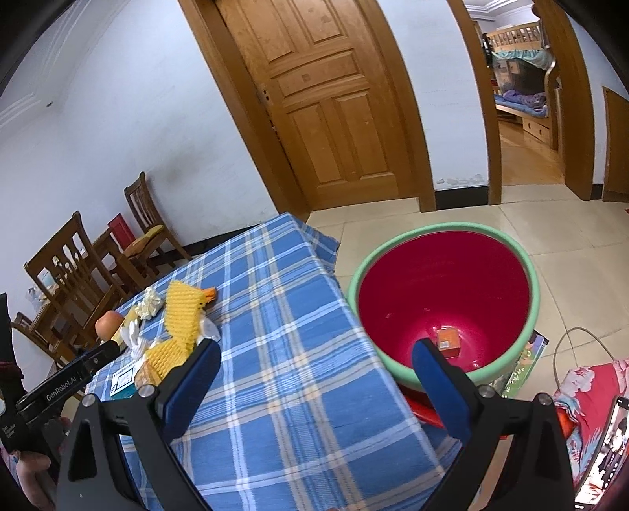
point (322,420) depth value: 17 cm
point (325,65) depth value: 100 cm
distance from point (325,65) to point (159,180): 145 cm
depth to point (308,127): 133 cm
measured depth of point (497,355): 30 cm
